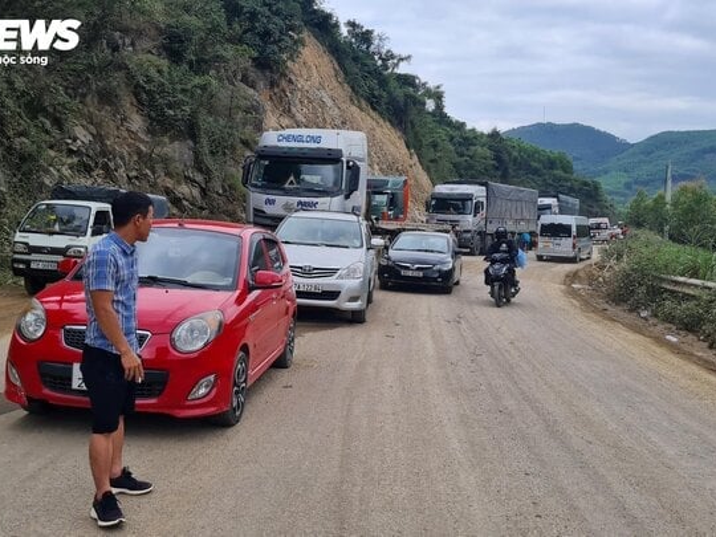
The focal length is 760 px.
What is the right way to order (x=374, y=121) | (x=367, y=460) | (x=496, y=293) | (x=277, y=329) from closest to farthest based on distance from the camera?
(x=367, y=460), (x=277, y=329), (x=496, y=293), (x=374, y=121)

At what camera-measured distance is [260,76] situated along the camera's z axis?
3945 cm

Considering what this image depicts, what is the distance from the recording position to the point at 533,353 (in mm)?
10213

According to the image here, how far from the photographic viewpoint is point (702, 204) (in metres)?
61.6

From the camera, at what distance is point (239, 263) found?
269 inches

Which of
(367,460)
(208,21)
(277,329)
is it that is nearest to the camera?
(367,460)

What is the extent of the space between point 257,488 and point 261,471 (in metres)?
0.33

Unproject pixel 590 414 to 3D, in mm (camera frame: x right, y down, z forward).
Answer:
(2129, 1335, 6937)

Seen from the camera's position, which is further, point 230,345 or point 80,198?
point 80,198

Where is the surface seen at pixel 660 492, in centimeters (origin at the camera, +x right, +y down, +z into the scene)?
(198, 147, 496)

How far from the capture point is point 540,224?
38914 mm

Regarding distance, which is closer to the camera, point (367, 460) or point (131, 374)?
point (131, 374)

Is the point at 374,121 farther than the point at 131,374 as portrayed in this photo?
Yes

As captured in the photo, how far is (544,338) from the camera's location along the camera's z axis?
38.4 feet

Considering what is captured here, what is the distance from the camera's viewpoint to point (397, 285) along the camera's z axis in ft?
62.4

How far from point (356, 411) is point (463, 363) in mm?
2859

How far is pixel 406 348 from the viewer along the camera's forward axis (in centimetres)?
1016

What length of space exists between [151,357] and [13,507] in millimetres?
1433

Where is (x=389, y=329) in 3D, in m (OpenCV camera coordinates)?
(0.49, 0.96, 11.87)

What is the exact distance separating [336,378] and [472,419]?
1921 mm

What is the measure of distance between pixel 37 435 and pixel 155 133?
76.8 feet

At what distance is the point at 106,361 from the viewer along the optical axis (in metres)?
3.95

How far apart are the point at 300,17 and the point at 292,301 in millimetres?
37364
